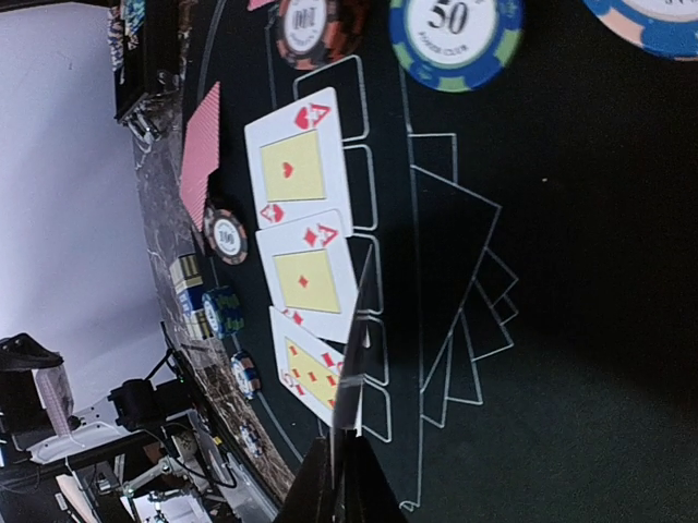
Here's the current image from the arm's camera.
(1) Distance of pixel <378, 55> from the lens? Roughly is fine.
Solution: 12 centimetres from the camera.
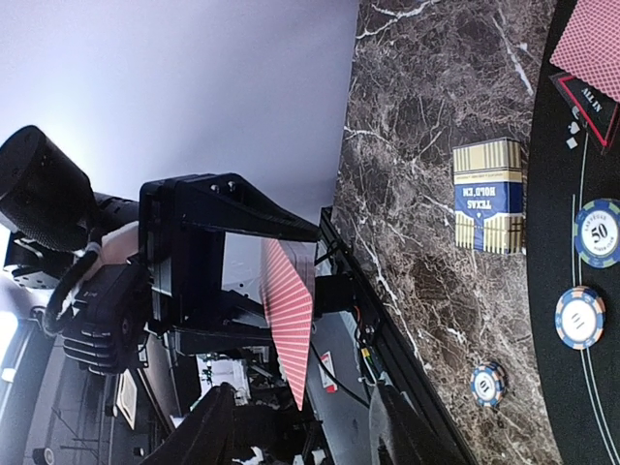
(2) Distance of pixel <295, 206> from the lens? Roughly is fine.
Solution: 69 centimetres from the camera.
